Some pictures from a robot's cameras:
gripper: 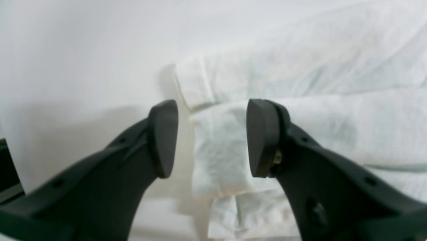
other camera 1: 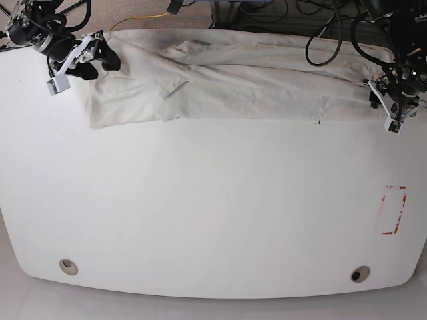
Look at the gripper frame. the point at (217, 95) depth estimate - 14.7 cm
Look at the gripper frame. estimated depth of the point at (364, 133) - 12.6 cm
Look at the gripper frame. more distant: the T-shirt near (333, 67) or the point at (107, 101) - The point at (107, 101)
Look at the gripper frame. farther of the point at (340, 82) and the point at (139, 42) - The point at (139, 42)
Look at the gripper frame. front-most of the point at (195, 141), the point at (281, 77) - The point at (281, 77)
